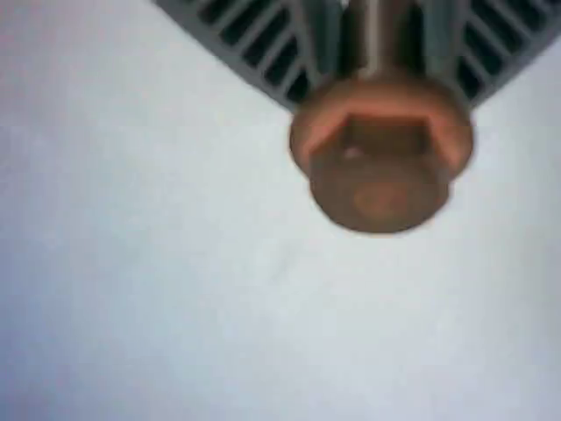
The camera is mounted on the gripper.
Find the distance between point (x=169, y=53) and the camera. Report lengths in millimeters. Roughly is fine. Answer in a sentence.
From the viewpoint of this photo, point (x=169, y=53) is 139 millimeters away.
Is point (x=363, y=278) more in the foreground than point (x=79, y=171)? True or false?
false
Please identify which of point (x=279, y=152) and point (x=216, y=338) is nearest the camera. Answer in a sentence.
Looking at point (x=279, y=152) and point (x=216, y=338), the camera sits closer to point (x=279, y=152).
Along the viewing direction, how far away is point (x=21, y=102)? Report lengths in millimeters. Roughly is fine. Answer in a sentence.
The photo places point (x=21, y=102) at a depth of 145 millimeters.
